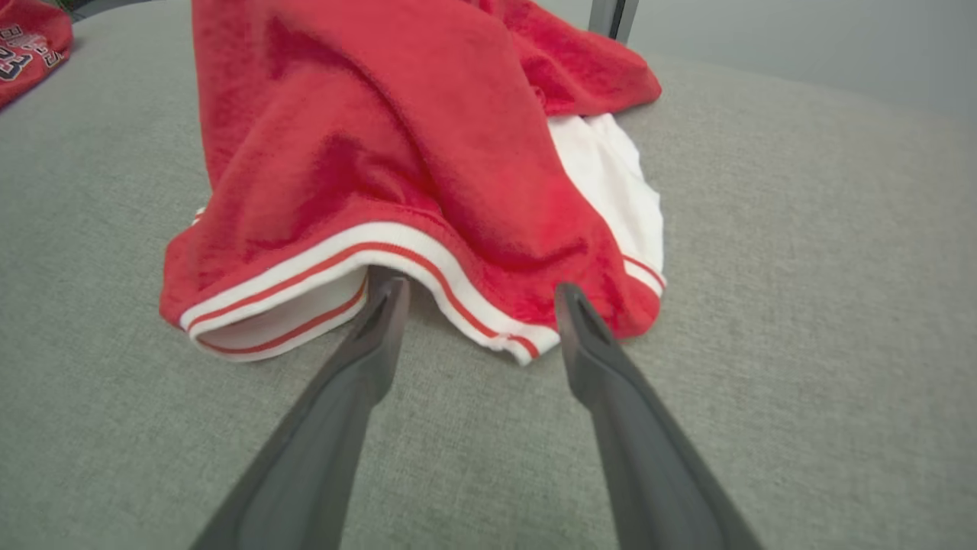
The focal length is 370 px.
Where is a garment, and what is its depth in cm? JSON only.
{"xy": [385, 146], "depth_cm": 11.3}
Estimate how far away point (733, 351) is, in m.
0.15
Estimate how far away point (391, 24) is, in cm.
10.8
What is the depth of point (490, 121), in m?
0.13
